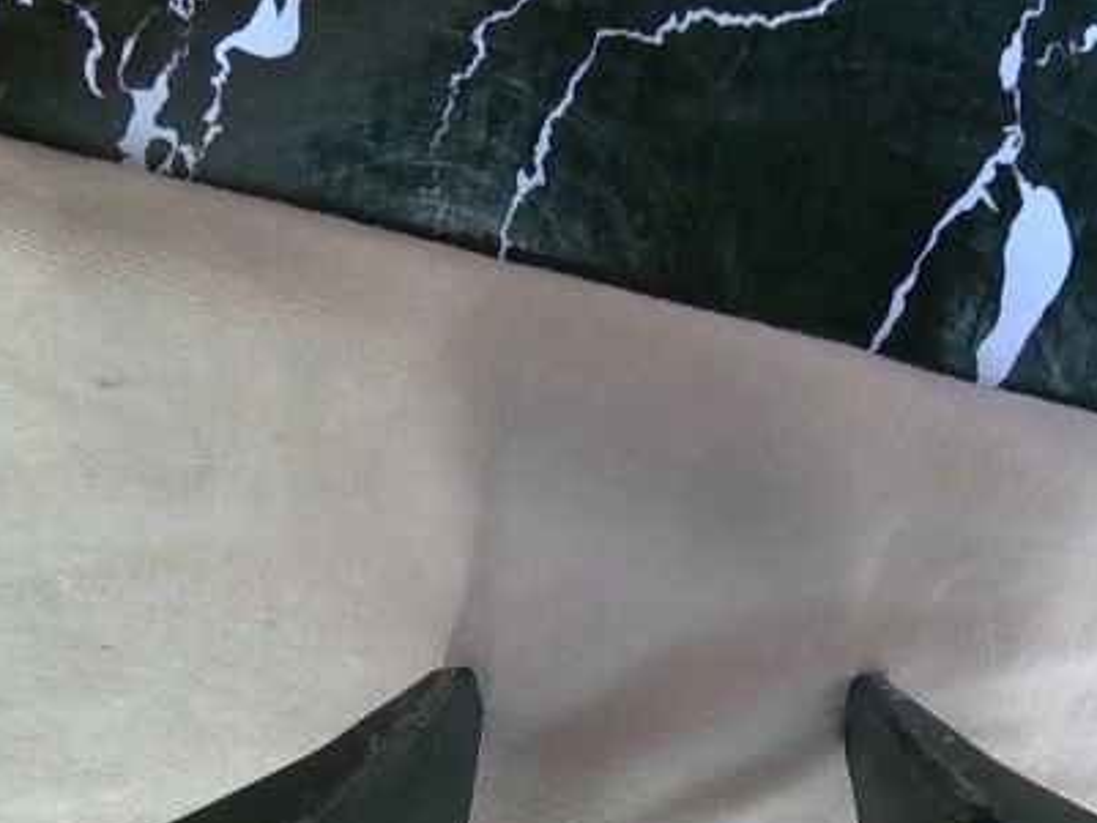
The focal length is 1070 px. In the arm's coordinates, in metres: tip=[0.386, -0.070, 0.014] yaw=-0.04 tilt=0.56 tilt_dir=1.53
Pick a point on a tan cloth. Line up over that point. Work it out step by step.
Tan cloth: at (173, 468)
Spot straight below the gripper: (661, 698)
Gap right in the picture ≈ -0.066 m
Gap up in the picture ≈ 0.032 m
Picture right, in the arm's axes = (cos(yaw), sin(yaw)) = (cos(-0.04), sin(-0.04)) = (0.999, -0.040)
Picture up, in the arm's axes = (-sin(yaw), cos(yaw)) = (0.040, 0.999)
Move = gap right * picture right + gap up * picture up = -0.066 * (0.999, -0.040) + 0.032 * (0.040, 0.999) = (-0.065, 0.035) m
Goal = tip + move = (0.386, -0.070) + (-0.065, 0.035) = (0.321, -0.035) m
Distance to move = sqrt((-0.065)^2 + 0.035^2) = 0.074 m
Lined up already (within 0.02 m)? 0.074 >= 0.02, so no
